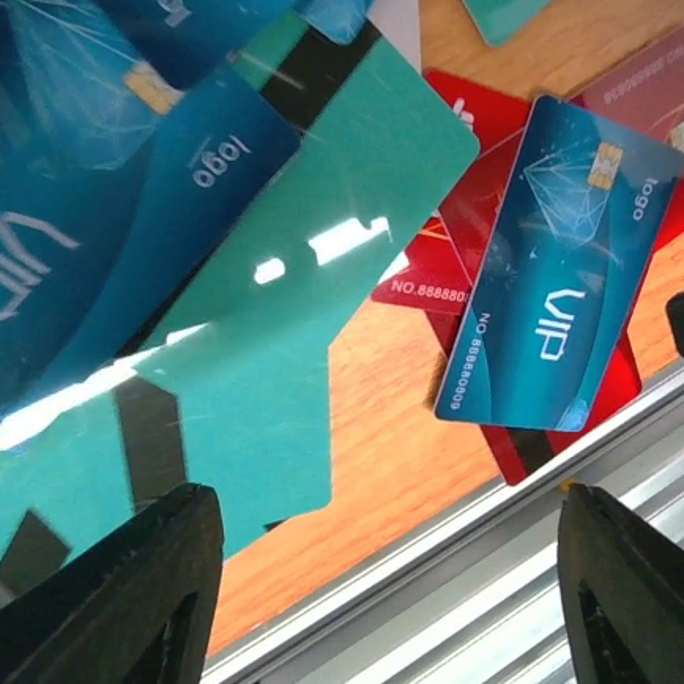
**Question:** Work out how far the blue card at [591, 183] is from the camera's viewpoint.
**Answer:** I'd estimate 16 centimetres.

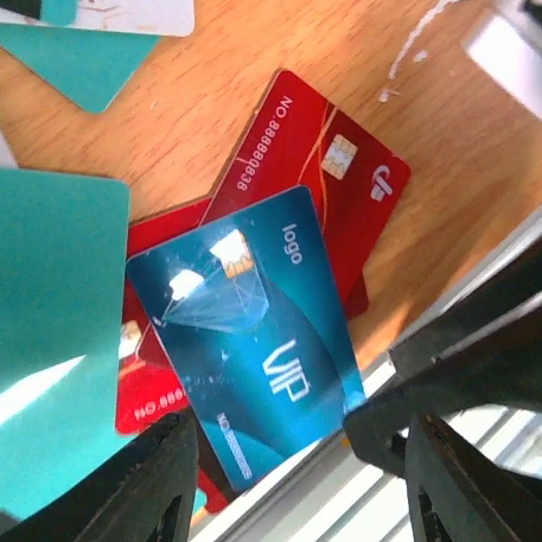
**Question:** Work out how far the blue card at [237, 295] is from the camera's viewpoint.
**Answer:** I'd estimate 13 centimetres.

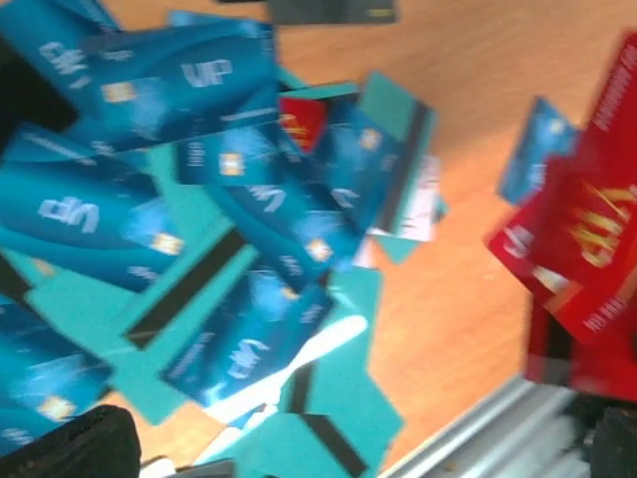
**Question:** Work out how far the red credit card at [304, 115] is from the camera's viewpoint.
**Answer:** I'd estimate 28 centimetres.

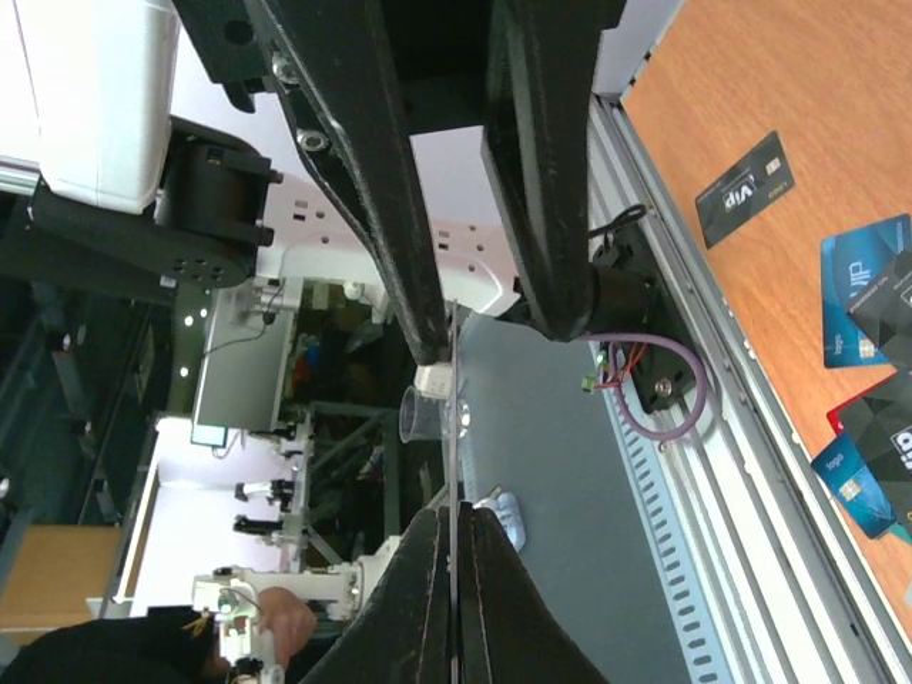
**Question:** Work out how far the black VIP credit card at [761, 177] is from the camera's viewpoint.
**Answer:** I'd estimate 42 centimetres.

